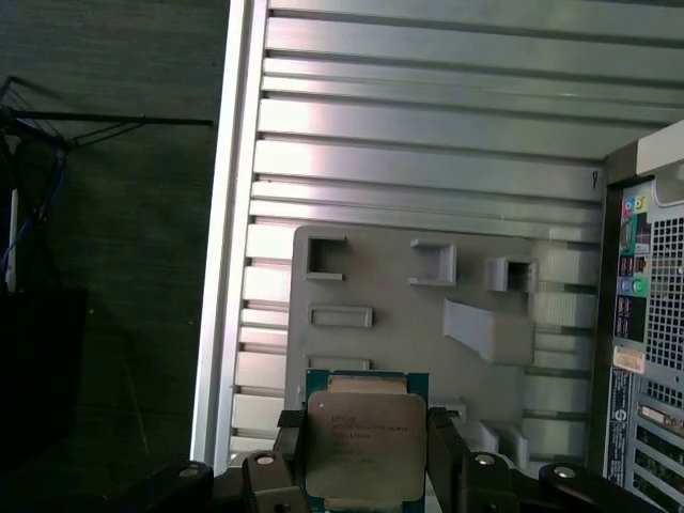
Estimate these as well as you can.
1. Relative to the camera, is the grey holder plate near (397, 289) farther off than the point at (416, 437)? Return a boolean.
true
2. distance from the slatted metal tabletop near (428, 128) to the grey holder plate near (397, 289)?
15.4cm
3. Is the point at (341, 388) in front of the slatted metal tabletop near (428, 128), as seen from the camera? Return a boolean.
true
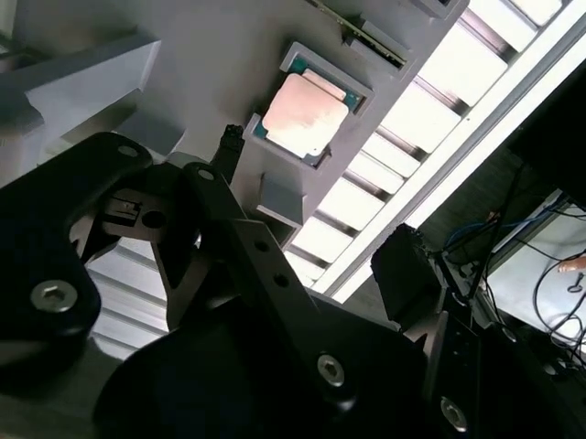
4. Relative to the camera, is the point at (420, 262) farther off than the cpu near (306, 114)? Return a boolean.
false
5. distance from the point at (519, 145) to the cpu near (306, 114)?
113.7cm
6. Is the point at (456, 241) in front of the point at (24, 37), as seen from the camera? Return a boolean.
false
